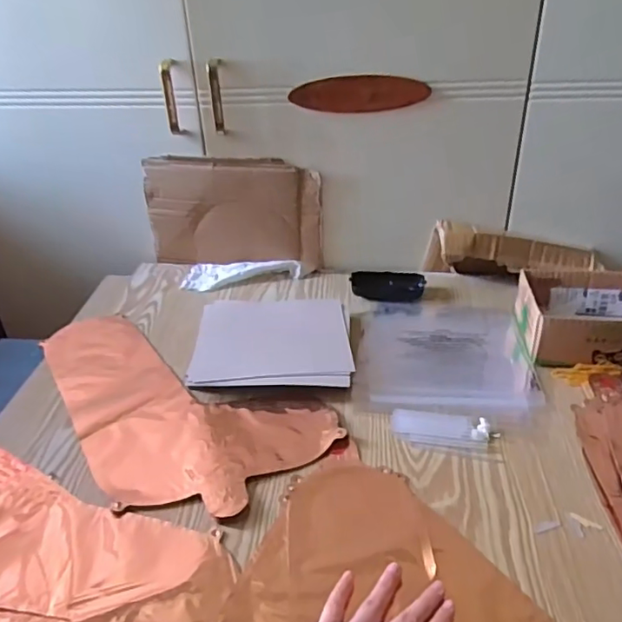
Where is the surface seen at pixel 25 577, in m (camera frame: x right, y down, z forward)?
(-0.250, 0.234, 0.491)

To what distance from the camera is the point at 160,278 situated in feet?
3.055

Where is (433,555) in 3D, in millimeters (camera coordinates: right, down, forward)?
(106, 212, 484)

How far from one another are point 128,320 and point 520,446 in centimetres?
56.2

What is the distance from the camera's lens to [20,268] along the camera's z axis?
45.31 inches

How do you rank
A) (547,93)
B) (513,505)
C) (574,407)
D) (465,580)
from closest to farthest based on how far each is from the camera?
(465,580) → (513,505) → (574,407) → (547,93)

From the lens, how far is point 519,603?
0.447 meters

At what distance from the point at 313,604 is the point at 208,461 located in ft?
0.607

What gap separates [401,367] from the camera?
71.3 centimetres

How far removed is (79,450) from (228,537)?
0.700 ft

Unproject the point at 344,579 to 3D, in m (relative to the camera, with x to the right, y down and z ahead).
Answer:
(0.028, 0.221, 0.460)

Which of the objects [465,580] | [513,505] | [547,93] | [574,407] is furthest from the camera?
[547,93]

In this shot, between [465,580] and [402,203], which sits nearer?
[465,580]

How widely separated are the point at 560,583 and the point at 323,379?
315mm

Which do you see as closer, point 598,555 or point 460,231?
point 598,555

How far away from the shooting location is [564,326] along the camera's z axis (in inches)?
26.52

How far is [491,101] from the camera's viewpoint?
2.604 feet

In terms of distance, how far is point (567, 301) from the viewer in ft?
2.542

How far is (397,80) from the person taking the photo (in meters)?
0.789

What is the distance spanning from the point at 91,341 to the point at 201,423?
0.244 m

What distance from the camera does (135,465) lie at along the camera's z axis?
1.926ft

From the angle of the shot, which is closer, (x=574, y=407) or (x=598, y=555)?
(x=598, y=555)

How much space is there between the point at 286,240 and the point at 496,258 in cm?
33.6
